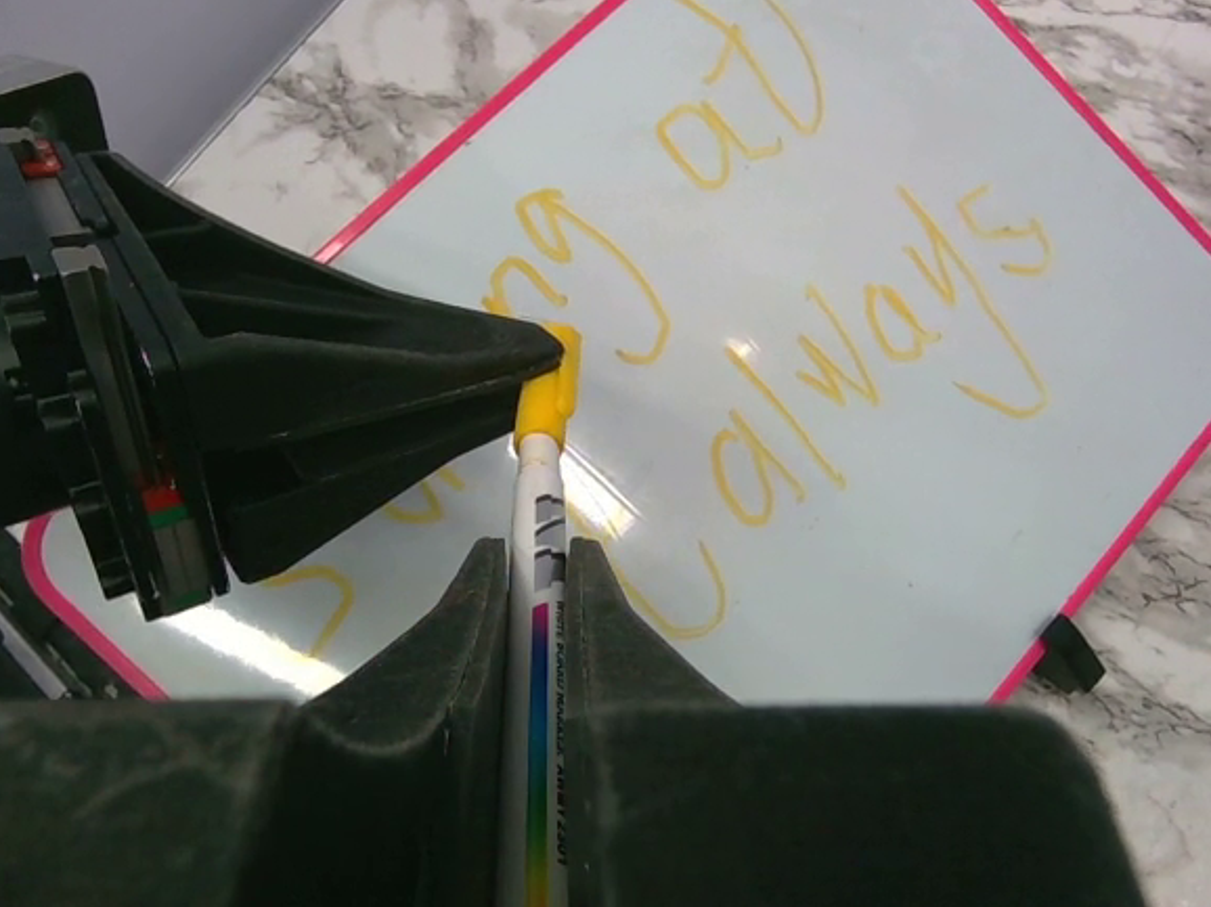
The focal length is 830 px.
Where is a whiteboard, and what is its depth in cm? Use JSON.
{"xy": [906, 342], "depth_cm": 32.0}
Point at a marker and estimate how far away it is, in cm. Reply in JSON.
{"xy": [529, 878], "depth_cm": 9.3}
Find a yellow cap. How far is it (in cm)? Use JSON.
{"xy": [547, 396], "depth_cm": 17.9}
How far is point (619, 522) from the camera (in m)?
0.296
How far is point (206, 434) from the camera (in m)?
0.143
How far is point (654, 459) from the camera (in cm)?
30.0
